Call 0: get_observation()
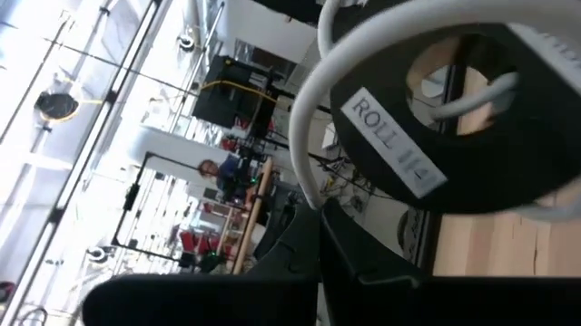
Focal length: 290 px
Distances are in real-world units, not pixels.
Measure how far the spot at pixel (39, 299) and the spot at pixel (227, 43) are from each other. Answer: approximately 3.99 m
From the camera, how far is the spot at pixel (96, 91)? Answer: approximately 3.40 m
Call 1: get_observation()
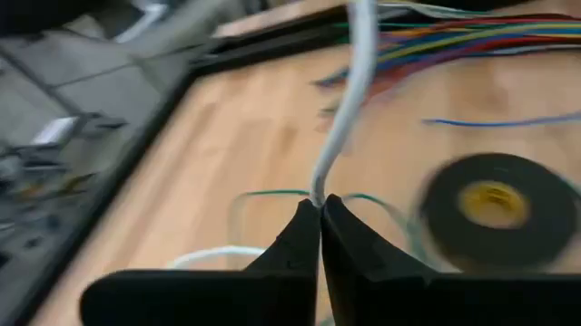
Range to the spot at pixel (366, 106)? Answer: approximately 0.29 m
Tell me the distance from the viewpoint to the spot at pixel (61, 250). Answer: approximately 0.31 m
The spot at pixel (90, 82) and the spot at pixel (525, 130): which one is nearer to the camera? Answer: the spot at pixel (525, 130)
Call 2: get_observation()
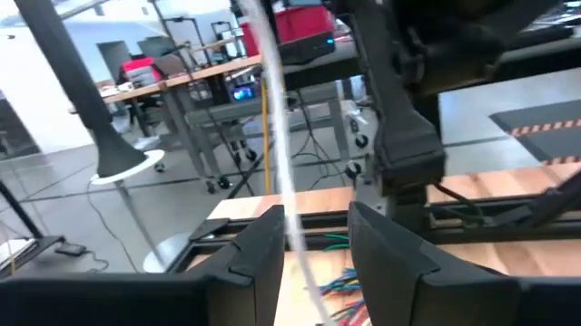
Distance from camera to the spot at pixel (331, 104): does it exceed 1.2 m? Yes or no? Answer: yes
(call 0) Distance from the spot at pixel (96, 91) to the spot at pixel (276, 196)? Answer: approximately 2.56 m
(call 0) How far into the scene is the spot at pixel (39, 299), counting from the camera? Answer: approximately 3.36 m
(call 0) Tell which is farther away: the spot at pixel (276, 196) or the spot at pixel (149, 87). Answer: the spot at pixel (149, 87)
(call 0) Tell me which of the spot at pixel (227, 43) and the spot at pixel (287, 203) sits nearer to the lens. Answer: the spot at pixel (287, 203)
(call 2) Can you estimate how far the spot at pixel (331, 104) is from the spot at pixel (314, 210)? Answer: approximately 1.53 m
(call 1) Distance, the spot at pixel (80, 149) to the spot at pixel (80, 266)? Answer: approximately 2.55 m
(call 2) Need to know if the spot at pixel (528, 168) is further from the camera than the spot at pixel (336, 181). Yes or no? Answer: no
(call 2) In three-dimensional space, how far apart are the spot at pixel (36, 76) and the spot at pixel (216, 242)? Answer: approximately 4.96 m
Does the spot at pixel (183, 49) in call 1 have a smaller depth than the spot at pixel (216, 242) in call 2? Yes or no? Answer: no
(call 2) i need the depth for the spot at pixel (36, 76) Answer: approximately 3.93 m
